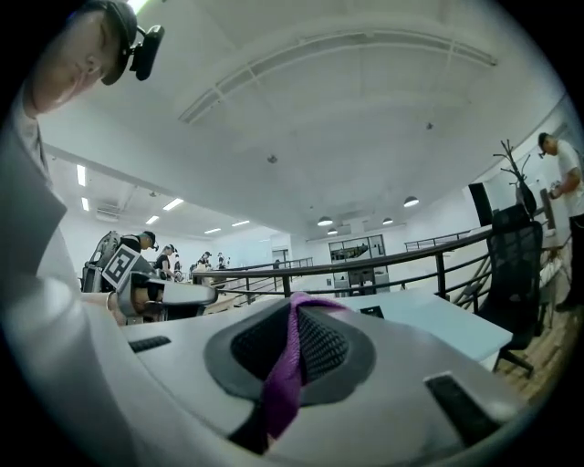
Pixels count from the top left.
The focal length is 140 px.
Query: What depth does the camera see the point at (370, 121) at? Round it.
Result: 2.2 m
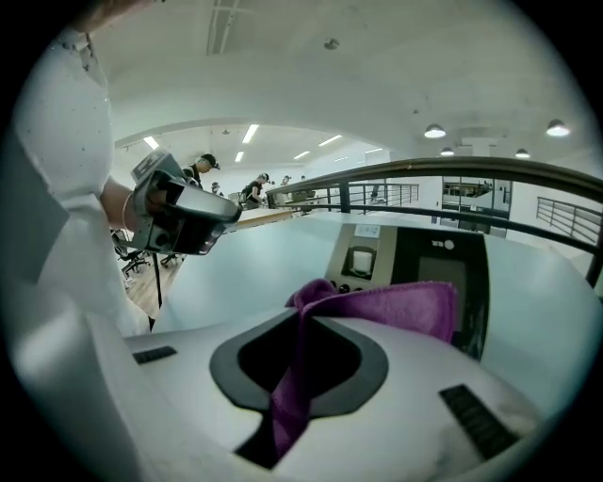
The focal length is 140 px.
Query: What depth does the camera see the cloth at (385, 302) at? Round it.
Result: 0.1 m
